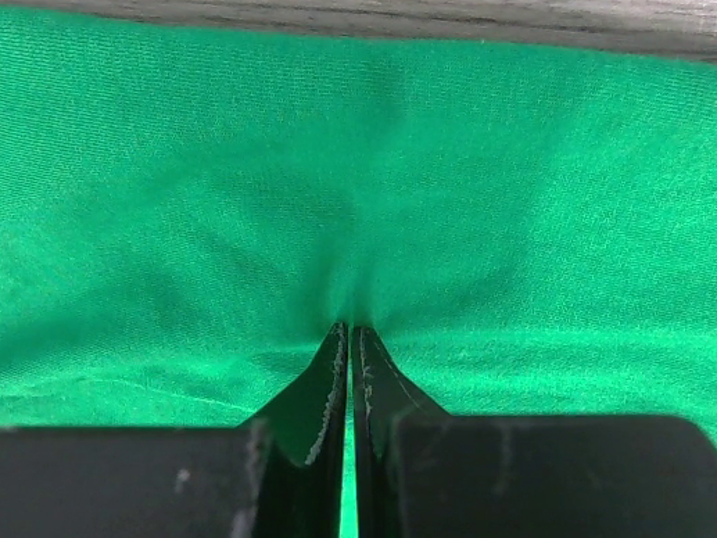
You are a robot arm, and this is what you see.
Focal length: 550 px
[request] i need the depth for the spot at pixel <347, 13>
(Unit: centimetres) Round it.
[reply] 10 cm
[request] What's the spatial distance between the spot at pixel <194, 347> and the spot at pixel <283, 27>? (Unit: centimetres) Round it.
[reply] 9 cm
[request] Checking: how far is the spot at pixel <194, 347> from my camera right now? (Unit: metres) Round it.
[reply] 0.16 m
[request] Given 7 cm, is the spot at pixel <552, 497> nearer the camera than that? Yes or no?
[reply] Yes
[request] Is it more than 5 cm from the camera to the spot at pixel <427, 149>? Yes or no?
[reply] Yes
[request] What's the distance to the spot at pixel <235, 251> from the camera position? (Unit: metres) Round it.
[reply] 0.14 m
